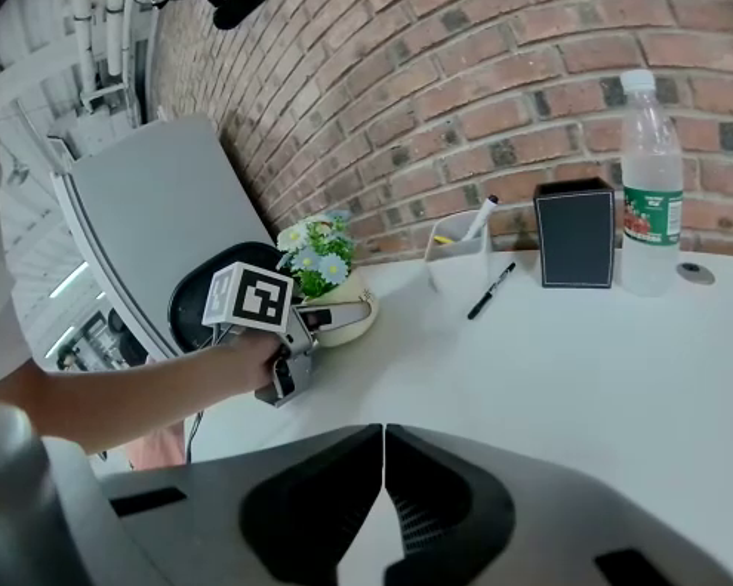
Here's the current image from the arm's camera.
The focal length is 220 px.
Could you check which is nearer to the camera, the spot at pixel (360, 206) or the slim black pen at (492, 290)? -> the slim black pen at (492, 290)
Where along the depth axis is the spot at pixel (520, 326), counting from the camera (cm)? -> 21 cm
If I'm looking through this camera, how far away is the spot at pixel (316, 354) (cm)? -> 36 cm
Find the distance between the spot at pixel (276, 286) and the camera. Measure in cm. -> 24 cm
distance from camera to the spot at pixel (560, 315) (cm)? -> 19 cm
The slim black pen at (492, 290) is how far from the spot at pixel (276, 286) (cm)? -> 27 cm
